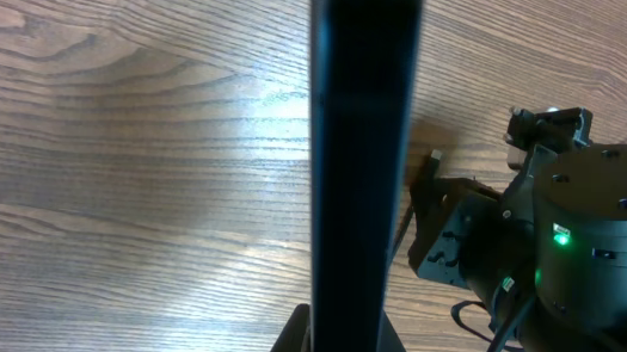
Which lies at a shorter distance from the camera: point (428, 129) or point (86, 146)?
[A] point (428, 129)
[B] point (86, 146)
[B] point (86, 146)
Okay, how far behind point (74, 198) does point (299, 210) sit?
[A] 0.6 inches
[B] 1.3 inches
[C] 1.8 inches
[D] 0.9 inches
[C] 1.8 inches
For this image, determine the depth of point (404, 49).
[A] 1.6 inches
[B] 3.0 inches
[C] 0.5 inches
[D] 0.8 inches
[A] 1.6 inches
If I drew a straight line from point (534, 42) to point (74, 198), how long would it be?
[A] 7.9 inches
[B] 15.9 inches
[B] 15.9 inches
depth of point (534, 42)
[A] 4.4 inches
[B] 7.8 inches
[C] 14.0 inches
[C] 14.0 inches
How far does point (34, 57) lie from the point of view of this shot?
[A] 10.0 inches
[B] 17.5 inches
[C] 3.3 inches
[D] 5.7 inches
[A] 10.0 inches
